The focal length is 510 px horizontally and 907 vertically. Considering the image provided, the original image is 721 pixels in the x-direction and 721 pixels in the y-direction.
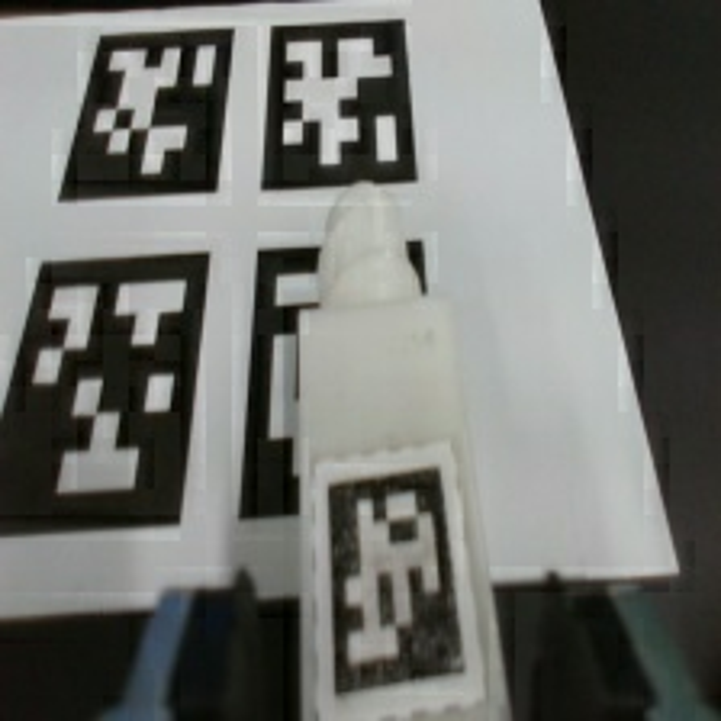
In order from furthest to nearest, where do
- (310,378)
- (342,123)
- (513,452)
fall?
1. (342,123)
2. (513,452)
3. (310,378)

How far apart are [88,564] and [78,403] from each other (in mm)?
26

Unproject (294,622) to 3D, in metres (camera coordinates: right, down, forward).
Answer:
(-0.015, 0.032, 0.107)

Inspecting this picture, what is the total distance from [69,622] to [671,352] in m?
0.15

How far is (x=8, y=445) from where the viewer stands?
4.81 inches

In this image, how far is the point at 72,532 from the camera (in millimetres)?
114

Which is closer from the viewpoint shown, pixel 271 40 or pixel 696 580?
pixel 696 580

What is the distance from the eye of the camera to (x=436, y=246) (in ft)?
0.47

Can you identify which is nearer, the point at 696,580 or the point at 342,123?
the point at 696,580

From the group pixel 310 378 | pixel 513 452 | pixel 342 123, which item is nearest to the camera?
pixel 310 378

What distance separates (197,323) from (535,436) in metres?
0.09

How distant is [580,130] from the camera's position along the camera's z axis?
0.527 ft

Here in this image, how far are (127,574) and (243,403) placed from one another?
0.108ft

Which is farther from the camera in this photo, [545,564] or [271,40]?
[271,40]

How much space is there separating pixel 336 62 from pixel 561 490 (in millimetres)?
107

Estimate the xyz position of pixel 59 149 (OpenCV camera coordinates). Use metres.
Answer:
(-0.095, -0.036, 0.159)

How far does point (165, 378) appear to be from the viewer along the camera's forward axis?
0.421 ft

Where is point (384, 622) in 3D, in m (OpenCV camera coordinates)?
(0.003, 0.023, 0.077)

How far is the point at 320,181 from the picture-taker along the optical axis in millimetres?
153

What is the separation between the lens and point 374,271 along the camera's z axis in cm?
10.6

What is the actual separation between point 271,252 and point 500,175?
69 millimetres

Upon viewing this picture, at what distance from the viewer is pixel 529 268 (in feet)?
0.46

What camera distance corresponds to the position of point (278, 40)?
177mm
